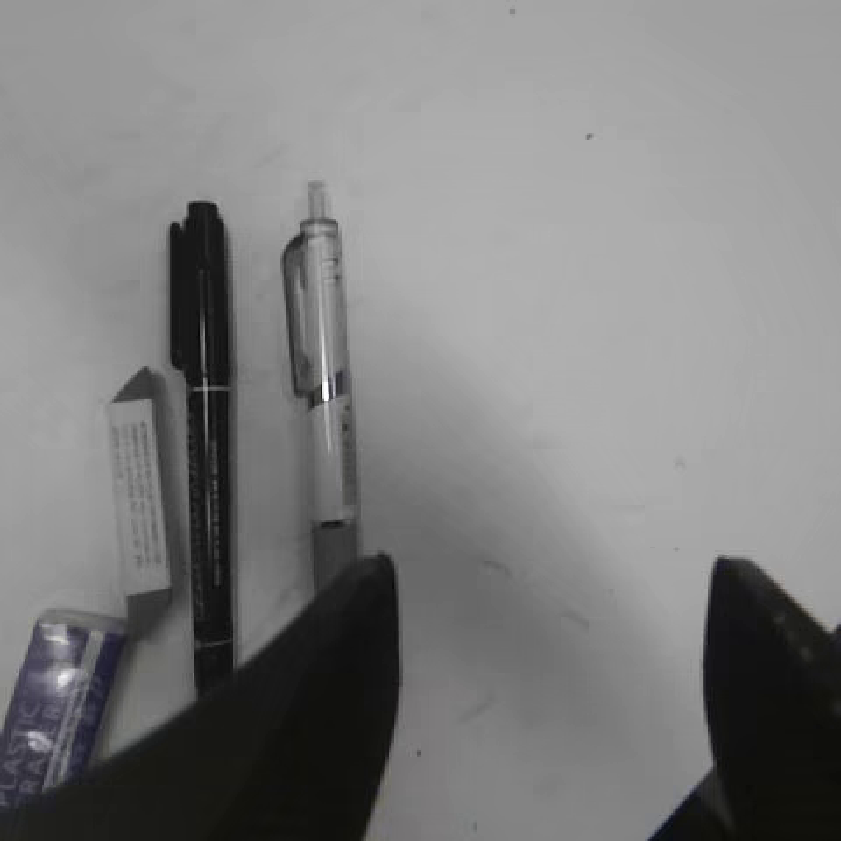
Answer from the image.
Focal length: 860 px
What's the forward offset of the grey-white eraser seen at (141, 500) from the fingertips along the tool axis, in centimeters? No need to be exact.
8 centimeters
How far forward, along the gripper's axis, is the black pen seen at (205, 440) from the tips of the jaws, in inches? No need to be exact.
4 inches
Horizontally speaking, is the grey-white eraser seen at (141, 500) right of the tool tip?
nope
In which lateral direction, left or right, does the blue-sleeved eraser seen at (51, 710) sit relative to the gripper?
left
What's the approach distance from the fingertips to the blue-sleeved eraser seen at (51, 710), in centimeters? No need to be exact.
6 centimeters
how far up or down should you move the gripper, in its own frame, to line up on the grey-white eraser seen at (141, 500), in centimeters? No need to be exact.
down: 3 centimeters
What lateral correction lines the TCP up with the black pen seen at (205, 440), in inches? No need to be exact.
left: 3 inches
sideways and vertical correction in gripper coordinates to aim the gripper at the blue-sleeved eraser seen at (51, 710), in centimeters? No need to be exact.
left: 11 centimeters, down: 7 centimeters
